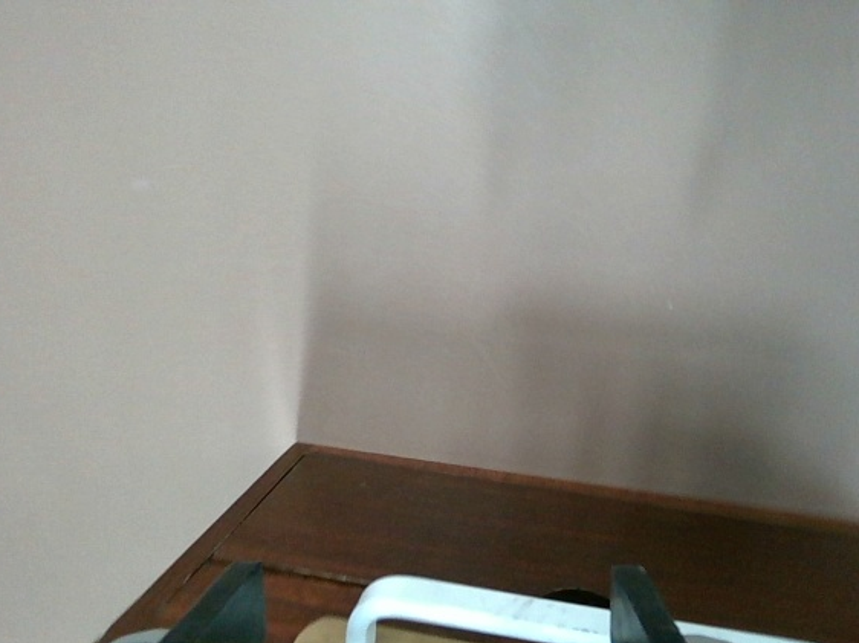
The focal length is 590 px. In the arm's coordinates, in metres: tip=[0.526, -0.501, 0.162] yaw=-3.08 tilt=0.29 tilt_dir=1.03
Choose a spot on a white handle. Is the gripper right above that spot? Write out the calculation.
White handle: at (430, 602)
Where the gripper would land: (506, 385)
Gap right in the image ~ -0.007 m
Gap up in the image ~ -0.021 m
Image right, in the arm's axes = (cos(yaw), sin(yaw)) = (cos(-3.08), sin(-3.08)) = (-0.998, -0.062)
Image up, in the arm's axes = (-sin(yaw), cos(yaw)) = (0.062, -0.998)
Move = gap right * image right + gap up * image up = -0.007 * (-0.998, -0.062) + (-0.021) * (0.062, -0.998) = (0.006, 0.021) m
New position = tip + move = (0.526, -0.501) + (0.006, 0.021) = (0.532, -0.480) m
Length of the move = sqrt(0.006**2 + 0.021**2) = 0.022 m
Lined up (within 0.02 m)? 0.022 >= 0.02, so no
